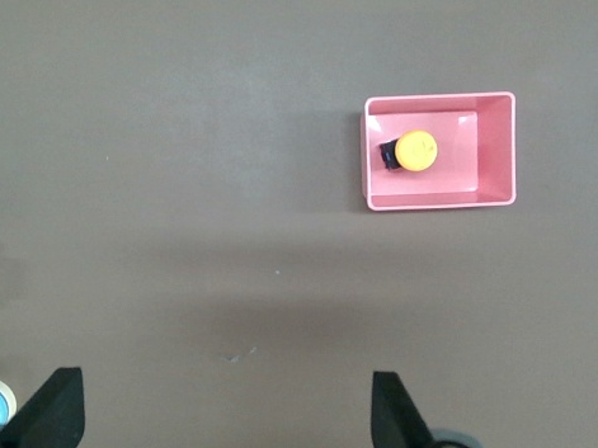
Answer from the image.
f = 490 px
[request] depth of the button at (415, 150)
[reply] ~18.3in
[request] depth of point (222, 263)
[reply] ~21.8in
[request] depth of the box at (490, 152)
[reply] ~20.7in
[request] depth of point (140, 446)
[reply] ~22.6in
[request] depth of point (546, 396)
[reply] ~23.3in
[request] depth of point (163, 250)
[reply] ~21.6in
